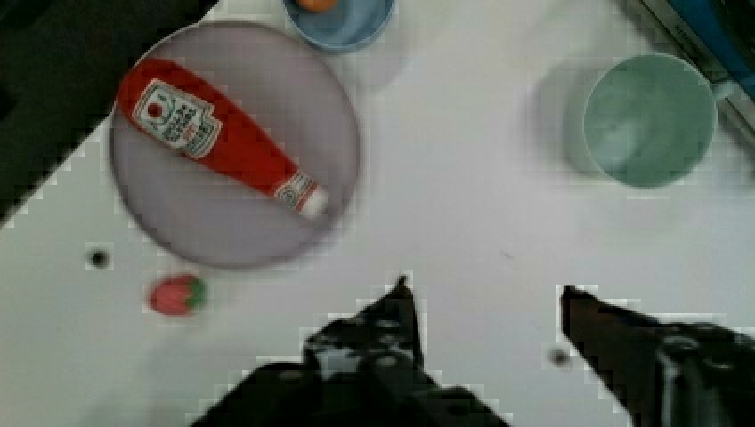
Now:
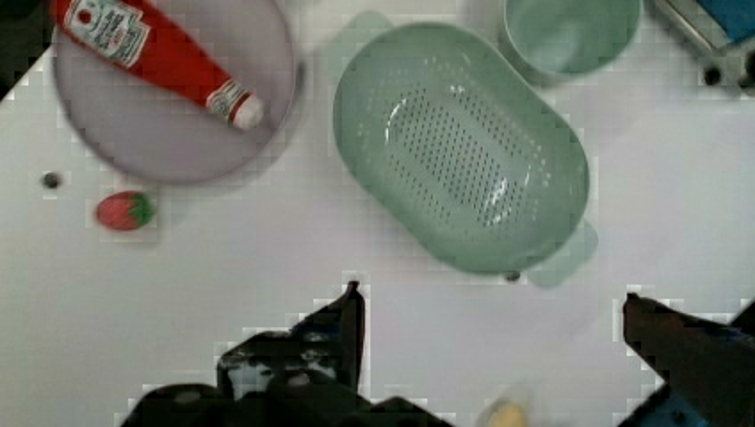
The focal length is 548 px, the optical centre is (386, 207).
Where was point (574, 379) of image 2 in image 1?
[490, 282]
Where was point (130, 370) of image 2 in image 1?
[47, 259]
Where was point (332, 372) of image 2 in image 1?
on the gripper
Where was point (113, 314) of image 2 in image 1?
[32, 202]
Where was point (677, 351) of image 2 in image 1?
on the gripper
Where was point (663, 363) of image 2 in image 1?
on the gripper
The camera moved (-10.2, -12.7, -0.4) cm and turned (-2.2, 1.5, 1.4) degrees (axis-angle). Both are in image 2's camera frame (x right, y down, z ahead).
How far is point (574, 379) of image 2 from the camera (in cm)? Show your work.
Same point in image 1: (490, 282)
Lens distortion: small
With the camera's turn undone = (490, 282) rotated by (2.2, -1.5, -1.4) degrees = (476, 258)
Parallax in y = 258 − 379 = -121 px
Pixels from centre = 258 − 207 = 51 px
Depth = (focal length × move down − pixels from centre × move ahead) ÷ parallax = (548 × (-12.7) − 51 × (-0.4)) ÷ (-121) = (-6959.6 − (-20.4)) ÷ (-121) = -6939.2 ÷ (-121) = 57.3 cm
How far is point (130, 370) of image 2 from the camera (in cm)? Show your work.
Same point in image 1: (47, 259)
Lens distortion: small
With the camera's turn undone = (47, 259) rotated by (2.2, -1.5, -1.4) degrees = (29, 247)
Parallax in y = 247 − 370 = -123 px
Pixels from centre = 247 − 207 = 40 px
Depth = (focal length × move down − pixels from centre × move ahead) ÷ parallax = (548 × (-12.7) − 40 × (-0.4)) ÷ (-123) = (-6959.6 − (-16)) ÷ (-123) = -6943.6 ÷ (-123) = 56.5 cm
